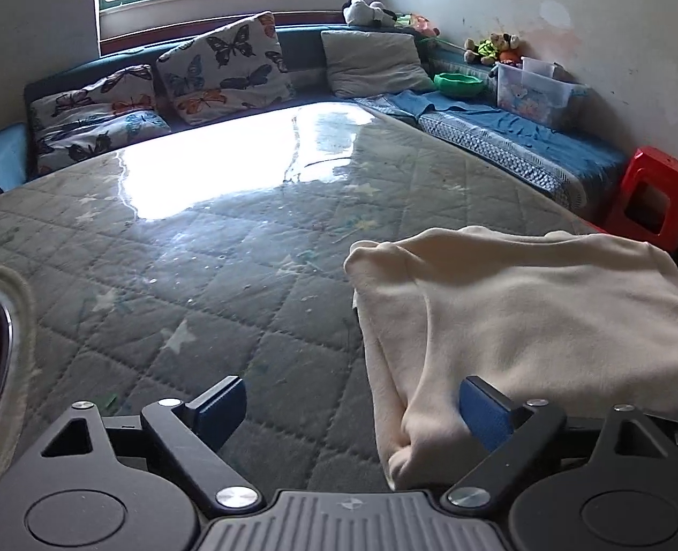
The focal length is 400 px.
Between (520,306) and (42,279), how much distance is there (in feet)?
1.108

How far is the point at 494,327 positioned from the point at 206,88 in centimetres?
181.4

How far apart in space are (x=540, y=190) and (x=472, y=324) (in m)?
1.247

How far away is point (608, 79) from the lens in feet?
4.603

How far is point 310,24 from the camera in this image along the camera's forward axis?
6.580ft

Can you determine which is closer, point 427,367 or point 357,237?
point 427,367

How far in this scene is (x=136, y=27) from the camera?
6.141 ft

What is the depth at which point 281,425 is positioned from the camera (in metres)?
0.172

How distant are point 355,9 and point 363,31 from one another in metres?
0.230

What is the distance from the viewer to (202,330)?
0.707 feet

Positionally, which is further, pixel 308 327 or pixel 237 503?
pixel 308 327

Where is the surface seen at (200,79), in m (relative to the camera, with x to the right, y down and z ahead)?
(-0.637, -0.896, 1.593)

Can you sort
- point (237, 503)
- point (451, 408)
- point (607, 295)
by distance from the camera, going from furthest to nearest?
point (607, 295) → point (451, 408) → point (237, 503)

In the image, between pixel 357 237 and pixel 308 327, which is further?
pixel 357 237

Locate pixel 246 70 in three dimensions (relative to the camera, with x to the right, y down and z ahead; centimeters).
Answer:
(-43.9, -96.3, 166.9)

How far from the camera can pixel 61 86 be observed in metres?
1.344

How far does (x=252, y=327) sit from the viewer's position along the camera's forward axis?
0.219m

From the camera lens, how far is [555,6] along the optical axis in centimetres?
146.2

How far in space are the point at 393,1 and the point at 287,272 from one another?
2.997 m

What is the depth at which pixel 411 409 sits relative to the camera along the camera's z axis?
148 mm

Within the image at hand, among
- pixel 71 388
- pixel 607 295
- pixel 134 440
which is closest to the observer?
pixel 134 440

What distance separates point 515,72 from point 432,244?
1.840 m

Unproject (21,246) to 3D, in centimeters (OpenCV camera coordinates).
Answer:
(-30.5, -3.0, 29.2)
